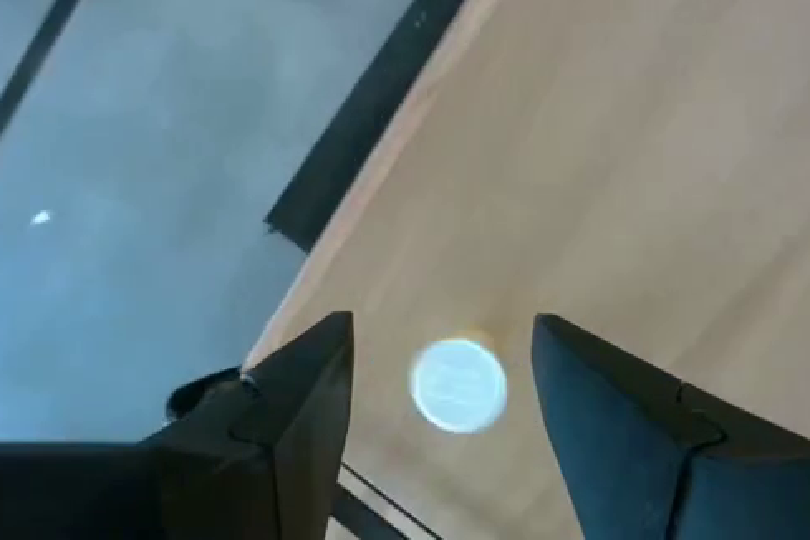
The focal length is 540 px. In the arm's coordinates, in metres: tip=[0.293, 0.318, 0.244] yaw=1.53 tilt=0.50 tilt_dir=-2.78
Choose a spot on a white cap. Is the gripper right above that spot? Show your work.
White cap: at (458, 381)
Where the gripper would land: (487, 322)
Error right in the image ≈ -0.004 m
Error up in the image ≈ -0.015 m
Image right, in the arm's axes = (cos(yaw), sin(yaw)) = (cos(1.53), sin(1.53)) = (0.041, 0.999)
Image up, in the arm's axes = (-sin(yaw), cos(yaw)) = (-0.999, 0.041)
Move = error right × image right + error up × image up = -0.004 × (0.041, 0.999) + (-0.015) × (-0.999, 0.041) = (0.015, -0.005) m
New position = tip + move = (0.293, 0.318) + (0.015, -0.005) = (0.308, 0.313) m
Length of the move = √(0.015² + (-0.005)²) = 0.016 m
Lined up (within 0.02 m)? 0.016 < 0.02, so yes
